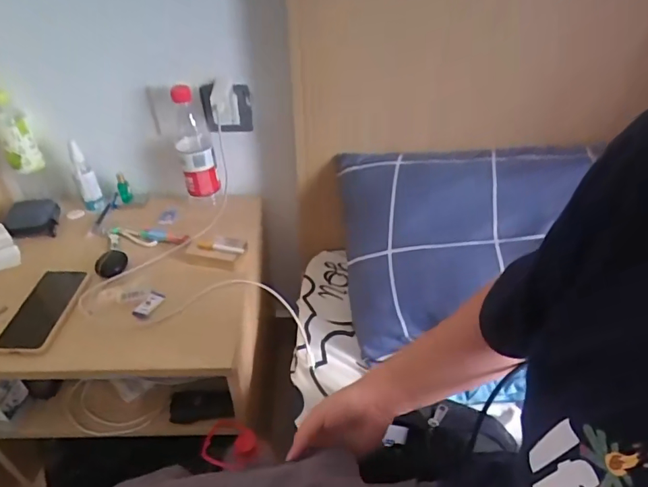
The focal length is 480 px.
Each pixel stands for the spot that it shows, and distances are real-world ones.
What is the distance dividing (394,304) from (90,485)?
0.689 metres

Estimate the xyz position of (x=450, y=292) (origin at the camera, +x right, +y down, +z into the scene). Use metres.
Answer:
(0.182, 0.070, 0.688)

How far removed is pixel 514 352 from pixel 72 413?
2.315 feet

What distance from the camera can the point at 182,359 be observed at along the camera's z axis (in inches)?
25.68

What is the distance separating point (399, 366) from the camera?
0.499 meters

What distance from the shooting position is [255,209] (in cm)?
90.1

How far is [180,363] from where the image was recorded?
65.1 centimetres

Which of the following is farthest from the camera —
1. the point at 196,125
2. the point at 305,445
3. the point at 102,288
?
the point at 196,125

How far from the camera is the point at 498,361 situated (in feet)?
1.521

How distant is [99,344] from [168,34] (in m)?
0.460

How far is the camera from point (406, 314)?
26.92 inches

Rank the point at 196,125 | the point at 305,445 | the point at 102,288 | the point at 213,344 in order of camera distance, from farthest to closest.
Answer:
the point at 196,125 → the point at 102,288 → the point at 213,344 → the point at 305,445

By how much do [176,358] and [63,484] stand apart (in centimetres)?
48.7

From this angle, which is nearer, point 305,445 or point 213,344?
point 305,445

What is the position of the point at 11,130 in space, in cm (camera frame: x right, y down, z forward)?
(-53.4, -19.3, 83.4)

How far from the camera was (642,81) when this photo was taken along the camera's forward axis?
2.680 ft

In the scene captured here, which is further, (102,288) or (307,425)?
(102,288)

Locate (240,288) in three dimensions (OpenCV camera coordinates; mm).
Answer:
(-130, 71, 746)

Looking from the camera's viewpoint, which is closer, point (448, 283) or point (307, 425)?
point (307, 425)

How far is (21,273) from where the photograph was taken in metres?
0.781

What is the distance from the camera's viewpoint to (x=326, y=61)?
0.594 meters

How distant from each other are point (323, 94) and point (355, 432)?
0.481 m

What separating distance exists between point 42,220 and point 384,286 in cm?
65.5
